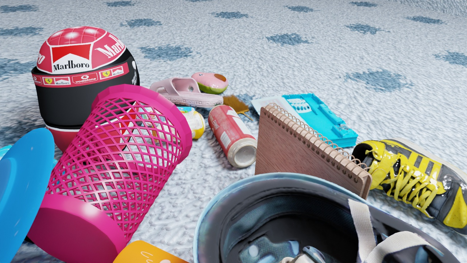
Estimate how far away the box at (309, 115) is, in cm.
78.9
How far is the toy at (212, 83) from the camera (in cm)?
94.3
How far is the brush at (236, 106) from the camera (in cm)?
85.7
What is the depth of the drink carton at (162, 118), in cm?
77.6
